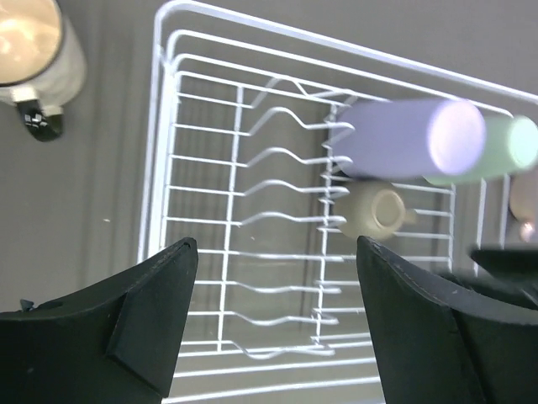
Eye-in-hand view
### Wedging a spacer between the mug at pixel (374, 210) and the mint-green cup, should it be placed just right or left of the mug in the image?
Right.

### Which side of the mint-green cup is its far side from the gripper, left or right, as the camera sees it?
Right.

### Cutting the print down the middle and keeping only the right piece, would you still have most of the mug?
Yes.

